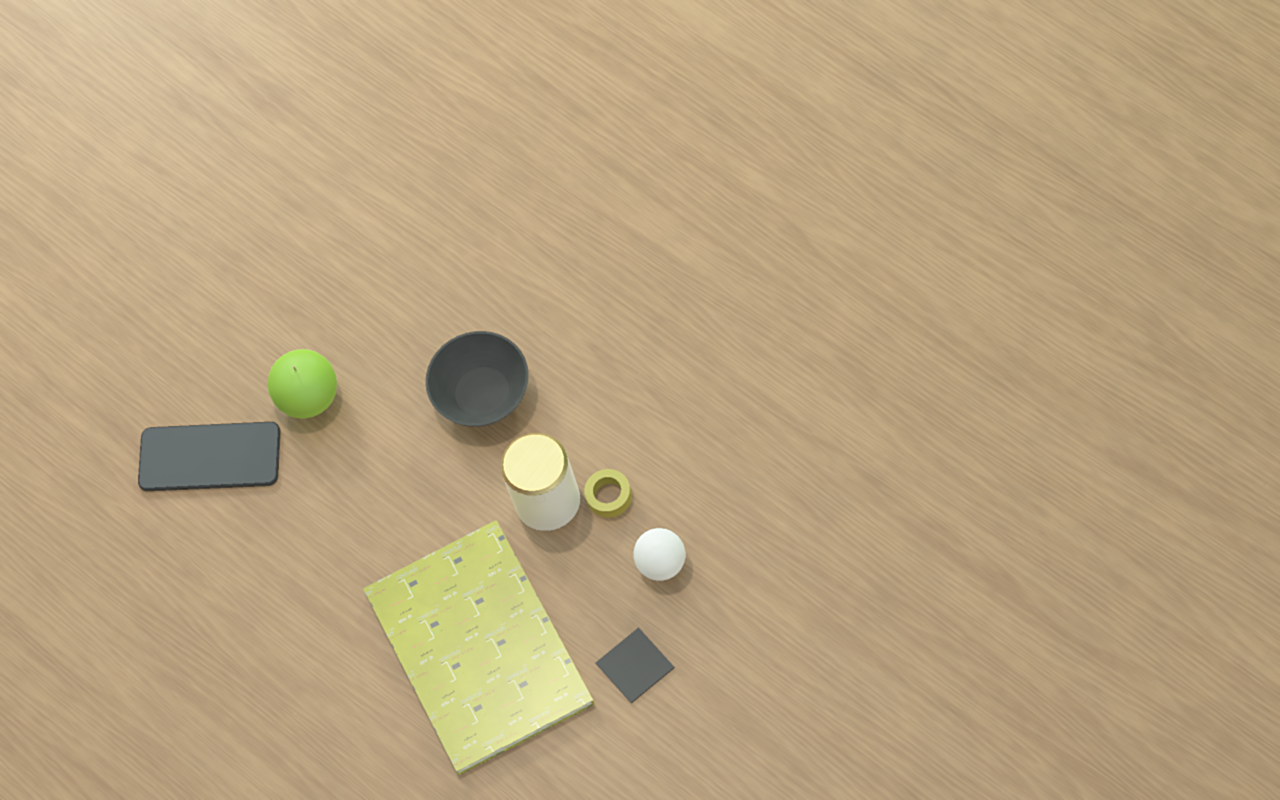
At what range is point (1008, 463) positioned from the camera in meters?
3.701

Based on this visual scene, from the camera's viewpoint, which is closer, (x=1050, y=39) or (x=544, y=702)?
(x=544, y=702)

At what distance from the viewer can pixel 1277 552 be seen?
142.57 inches

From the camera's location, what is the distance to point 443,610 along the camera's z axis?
12.110ft

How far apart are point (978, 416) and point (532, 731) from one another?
607 mm

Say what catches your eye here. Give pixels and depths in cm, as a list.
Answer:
- ball [659, 554]: 364.5 cm
- bowl [477, 378]: 381.5 cm

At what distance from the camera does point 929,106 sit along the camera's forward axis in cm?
389.8

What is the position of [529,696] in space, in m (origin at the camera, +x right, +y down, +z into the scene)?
(-0.120, 0.321, 3.638)

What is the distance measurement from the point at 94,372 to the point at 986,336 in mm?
1026

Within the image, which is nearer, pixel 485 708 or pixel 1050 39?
pixel 485 708

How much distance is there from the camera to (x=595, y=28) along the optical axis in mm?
3994

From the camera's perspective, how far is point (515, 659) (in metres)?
3.657

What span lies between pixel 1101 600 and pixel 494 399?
720 millimetres

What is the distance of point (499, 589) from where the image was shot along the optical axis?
3694 millimetres

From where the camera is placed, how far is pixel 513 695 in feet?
11.943

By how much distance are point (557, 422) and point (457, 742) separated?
0.394m

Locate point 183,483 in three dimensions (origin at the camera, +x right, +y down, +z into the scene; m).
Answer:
(-0.516, 0.094, 3.799)
